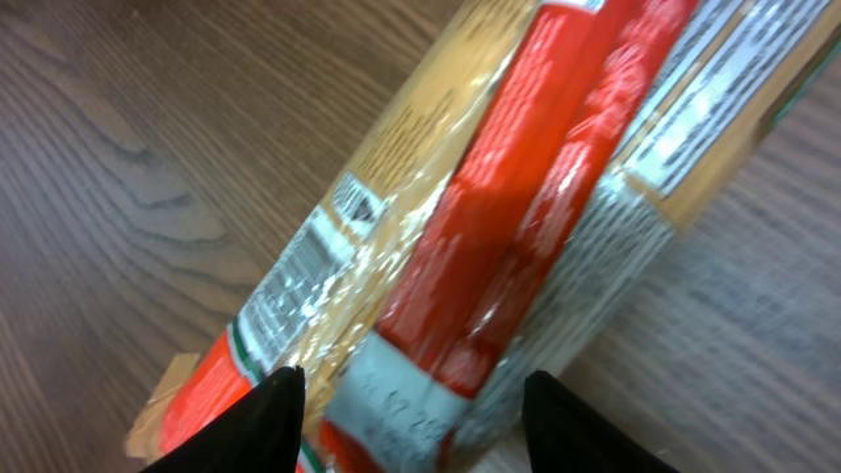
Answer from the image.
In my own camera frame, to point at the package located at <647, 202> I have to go up.
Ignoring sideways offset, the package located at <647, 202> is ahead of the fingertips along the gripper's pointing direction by 1.5 centimetres.
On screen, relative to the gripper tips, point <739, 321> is higher.
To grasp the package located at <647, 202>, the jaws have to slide right.
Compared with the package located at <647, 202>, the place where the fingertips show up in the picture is lower.
